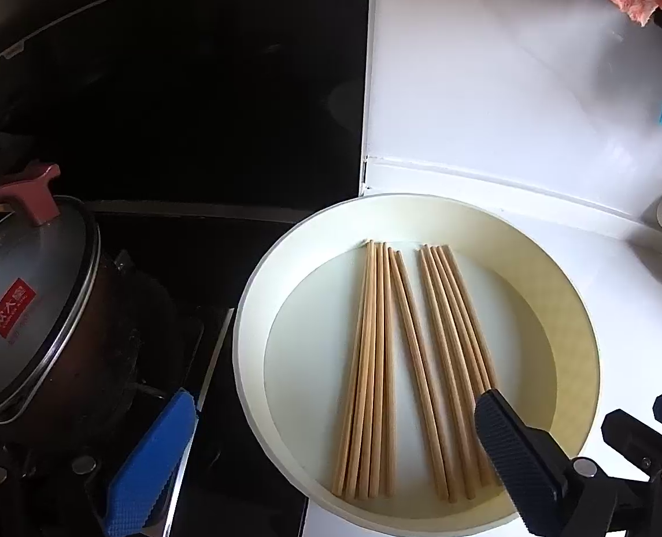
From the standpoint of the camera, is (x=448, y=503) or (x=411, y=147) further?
(x=411, y=147)

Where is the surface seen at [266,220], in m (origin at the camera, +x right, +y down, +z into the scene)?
(-0.075, -0.056, 0.405)

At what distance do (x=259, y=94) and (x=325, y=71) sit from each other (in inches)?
2.62

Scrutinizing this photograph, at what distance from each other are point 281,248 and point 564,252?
360mm

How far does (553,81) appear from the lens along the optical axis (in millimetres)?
294

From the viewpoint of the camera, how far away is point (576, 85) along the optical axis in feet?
0.942

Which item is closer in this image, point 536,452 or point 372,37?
point 536,452

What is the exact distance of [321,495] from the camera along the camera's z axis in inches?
6.80

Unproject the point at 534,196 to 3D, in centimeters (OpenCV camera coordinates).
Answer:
(26.8, -10.0, 40.9)

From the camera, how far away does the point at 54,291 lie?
0.153 meters

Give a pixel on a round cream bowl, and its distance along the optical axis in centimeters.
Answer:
(576, 310), 24.6 centimeters

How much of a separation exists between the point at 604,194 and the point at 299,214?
1.382 ft

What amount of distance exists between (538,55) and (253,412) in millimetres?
420

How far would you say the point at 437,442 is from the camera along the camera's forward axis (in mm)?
226

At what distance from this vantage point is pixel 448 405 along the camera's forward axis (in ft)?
0.808

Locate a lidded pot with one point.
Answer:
(11,310)

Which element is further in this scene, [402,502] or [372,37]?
[372,37]

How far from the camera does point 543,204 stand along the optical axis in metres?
0.413

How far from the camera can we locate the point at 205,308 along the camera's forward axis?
32.7 centimetres
